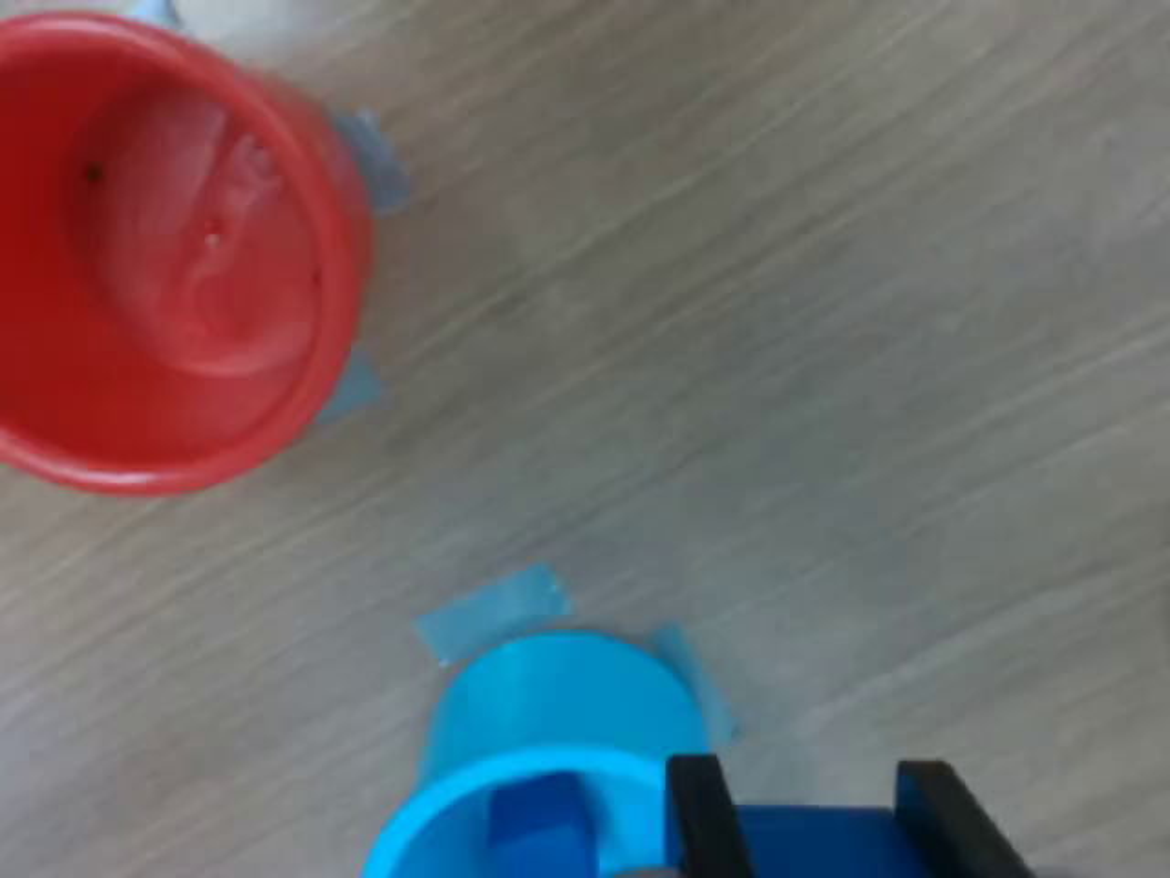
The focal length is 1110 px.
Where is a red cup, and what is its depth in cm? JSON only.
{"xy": [185, 211], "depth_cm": 28.3}
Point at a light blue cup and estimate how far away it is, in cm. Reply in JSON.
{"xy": [578, 703], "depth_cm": 28.0}
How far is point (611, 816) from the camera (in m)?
0.344
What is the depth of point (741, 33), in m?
0.274
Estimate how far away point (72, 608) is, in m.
0.325
